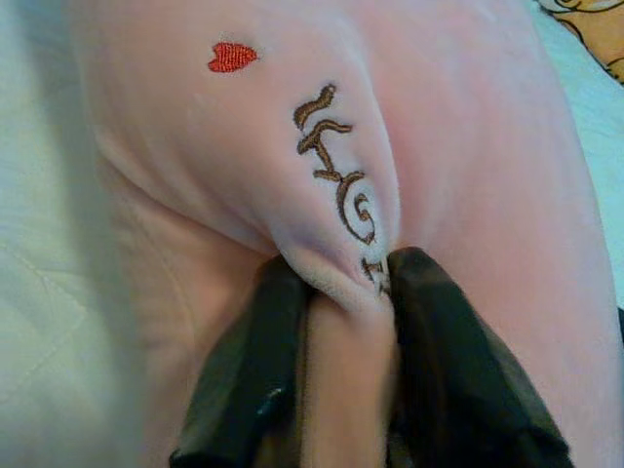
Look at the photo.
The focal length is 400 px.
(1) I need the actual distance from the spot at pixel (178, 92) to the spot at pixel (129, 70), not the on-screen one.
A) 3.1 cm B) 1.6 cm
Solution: B) 1.6 cm
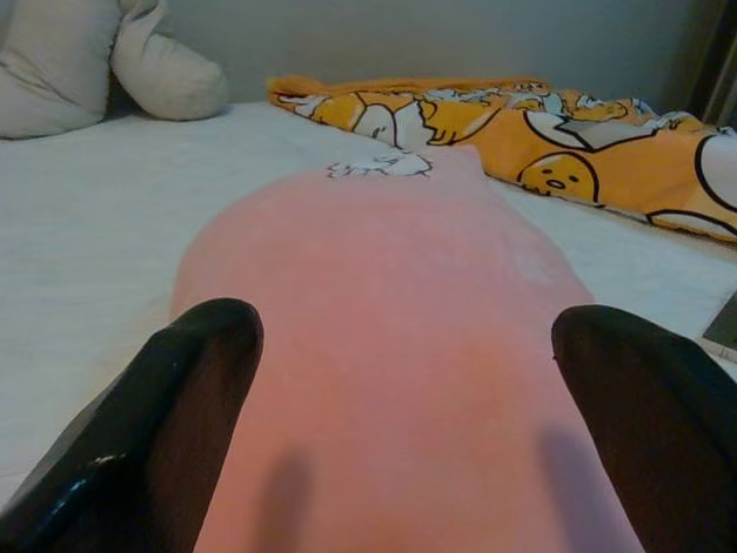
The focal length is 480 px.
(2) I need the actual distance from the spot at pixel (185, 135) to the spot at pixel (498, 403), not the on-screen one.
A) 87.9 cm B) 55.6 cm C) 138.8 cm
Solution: A) 87.9 cm
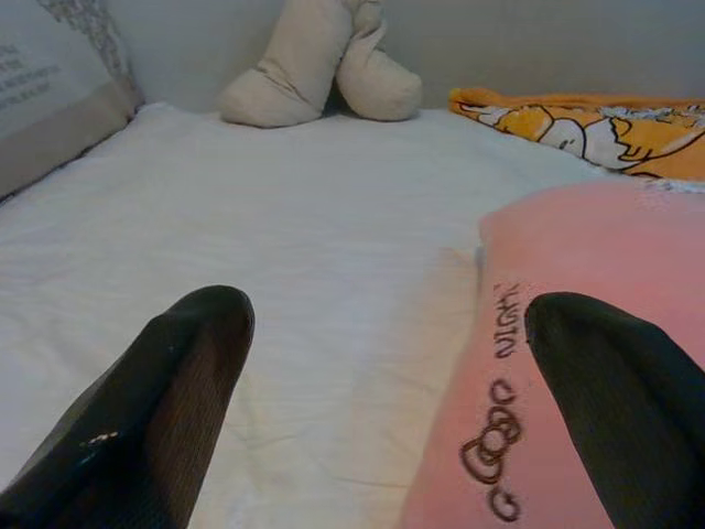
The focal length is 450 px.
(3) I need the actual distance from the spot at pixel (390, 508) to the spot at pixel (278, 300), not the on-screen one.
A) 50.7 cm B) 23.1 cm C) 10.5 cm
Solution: B) 23.1 cm
